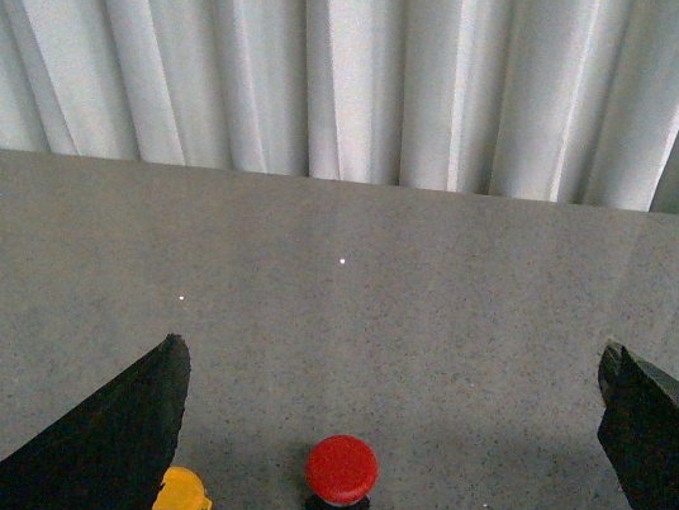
is the red button located at <342, 471> behind point <0, 447> depth-wise No.
I'd like the distance from the camera to point <205, 282>. (in centimetres) Leave out the unit. 53.6
Is point <668, 308> less than 120 centimetres away from where the picture was taken? Yes.
depth from camera for point <468, 456>
(in centimetres) Leave out the unit. 35.5
Figure out whether point <47, 270> or point <51, 207> is nearer the camera. point <47, 270>
From the camera, how far is point <5, 95>? (in centimetres) Leave out the unit. 77.8
